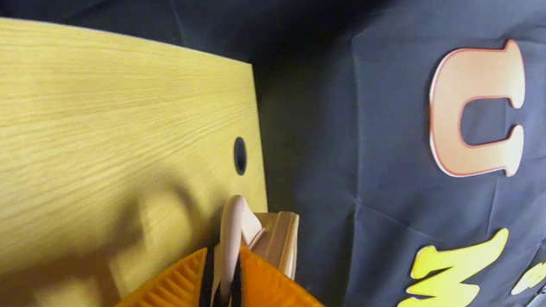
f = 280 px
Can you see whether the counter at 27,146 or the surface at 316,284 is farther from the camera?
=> The surface at 316,284.
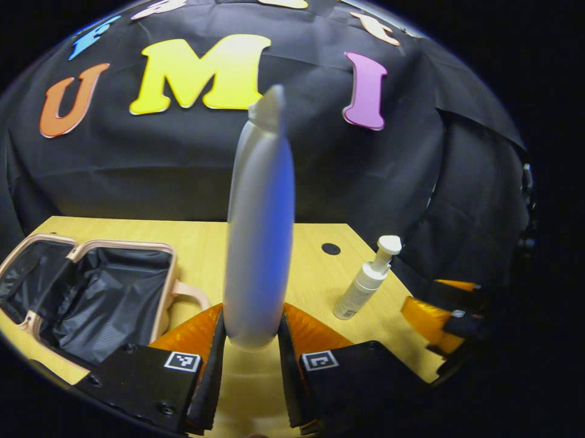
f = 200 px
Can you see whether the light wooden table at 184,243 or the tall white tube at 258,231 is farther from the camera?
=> The light wooden table.
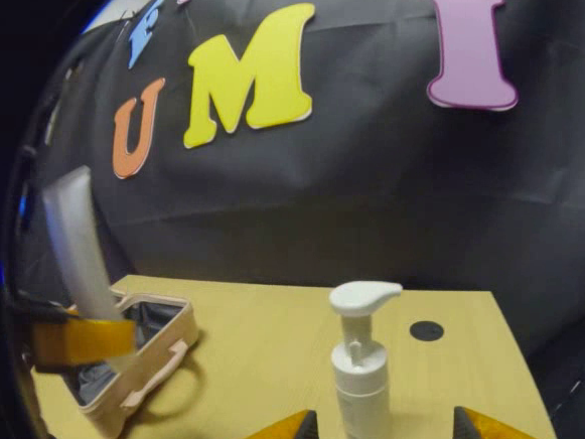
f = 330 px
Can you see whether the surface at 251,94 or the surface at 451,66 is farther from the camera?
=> The surface at 251,94.
